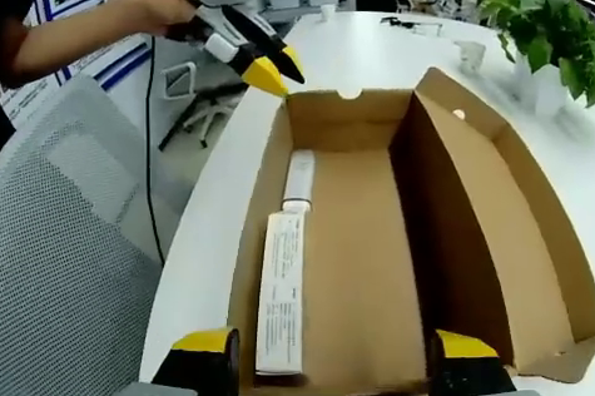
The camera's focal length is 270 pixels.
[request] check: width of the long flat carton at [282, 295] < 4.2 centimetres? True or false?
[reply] True.
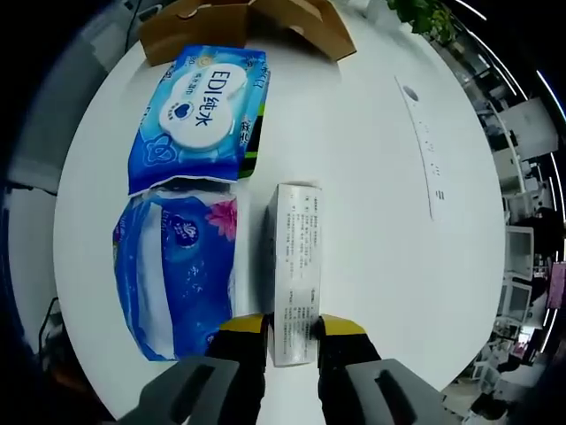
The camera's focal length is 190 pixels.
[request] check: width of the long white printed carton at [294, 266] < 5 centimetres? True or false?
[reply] True.
